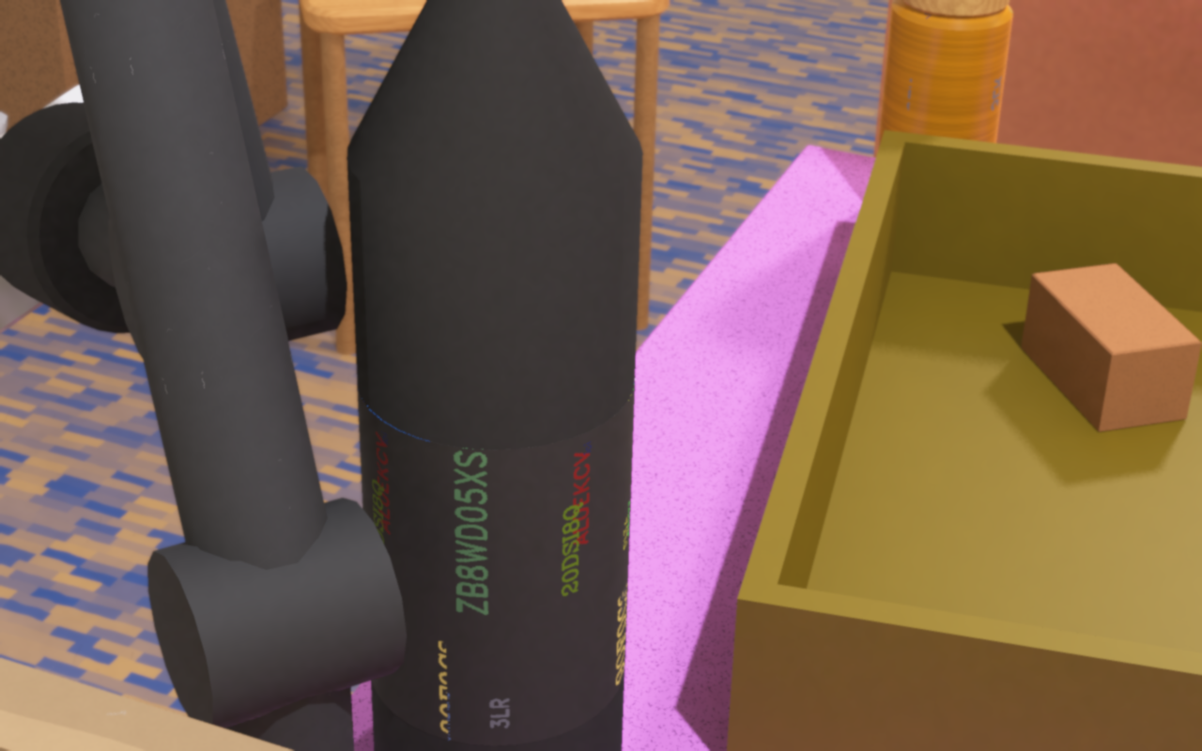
the point at (428, 476) or the box @ (1110, 346) farther away:
The box @ (1110, 346).
more distant of the point at (946, 264) / the point at (1139, 81):
The point at (1139, 81).
farther-by the point at (1081, 508) vs the point at (391, 567):
28.0 cm.
